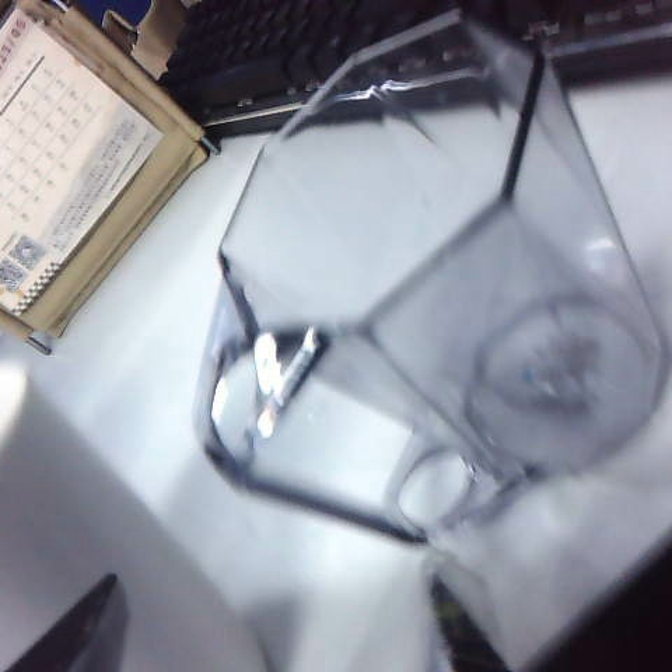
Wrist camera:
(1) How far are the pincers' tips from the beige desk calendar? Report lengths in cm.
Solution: approx. 41 centimetres
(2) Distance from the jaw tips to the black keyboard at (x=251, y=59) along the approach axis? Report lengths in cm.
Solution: approx. 34 centimetres
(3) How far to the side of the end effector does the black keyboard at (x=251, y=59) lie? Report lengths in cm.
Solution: left 5 centimetres
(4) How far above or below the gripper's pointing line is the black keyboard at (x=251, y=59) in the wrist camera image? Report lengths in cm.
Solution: up 2 centimetres
